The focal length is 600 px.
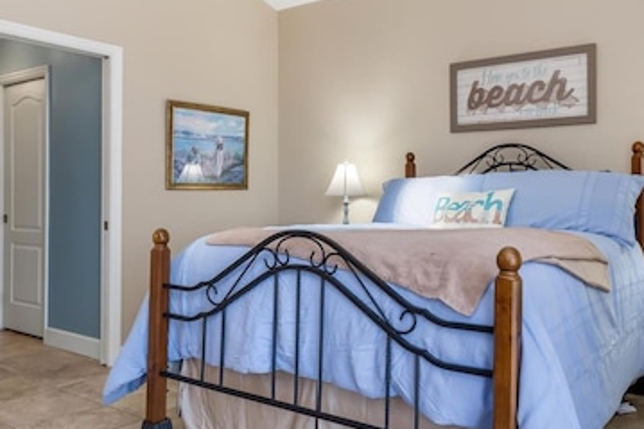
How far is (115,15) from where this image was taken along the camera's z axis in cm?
393

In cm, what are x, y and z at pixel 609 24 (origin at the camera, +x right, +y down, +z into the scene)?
(168, -111, 335)

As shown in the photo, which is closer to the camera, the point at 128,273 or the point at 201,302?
the point at 201,302

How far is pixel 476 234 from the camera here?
2.06m

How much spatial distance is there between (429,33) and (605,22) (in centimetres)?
119

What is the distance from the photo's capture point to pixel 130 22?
13.1ft

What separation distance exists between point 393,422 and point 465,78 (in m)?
2.71

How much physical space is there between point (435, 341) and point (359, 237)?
1.70 feet

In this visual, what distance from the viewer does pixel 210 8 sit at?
449 centimetres

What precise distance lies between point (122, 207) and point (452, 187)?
7.05ft

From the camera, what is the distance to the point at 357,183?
4.31m

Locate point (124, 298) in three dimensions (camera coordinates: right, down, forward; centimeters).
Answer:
(-130, 56, 408)

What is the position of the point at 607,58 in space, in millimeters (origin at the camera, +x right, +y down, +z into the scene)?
(1670, -913, 3356)

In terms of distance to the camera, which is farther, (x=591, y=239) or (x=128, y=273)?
(x=128, y=273)

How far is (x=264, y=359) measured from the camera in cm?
207

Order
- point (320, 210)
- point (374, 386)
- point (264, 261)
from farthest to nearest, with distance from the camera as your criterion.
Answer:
point (320, 210) > point (264, 261) > point (374, 386)

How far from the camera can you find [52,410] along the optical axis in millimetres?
3169

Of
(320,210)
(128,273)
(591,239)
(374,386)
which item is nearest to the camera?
(374,386)

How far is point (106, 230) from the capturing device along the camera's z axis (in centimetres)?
402

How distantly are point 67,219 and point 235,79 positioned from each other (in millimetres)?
1625

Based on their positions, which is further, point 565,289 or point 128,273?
point 128,273

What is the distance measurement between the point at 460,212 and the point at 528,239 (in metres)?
1.21

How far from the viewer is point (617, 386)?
2220 millimetres
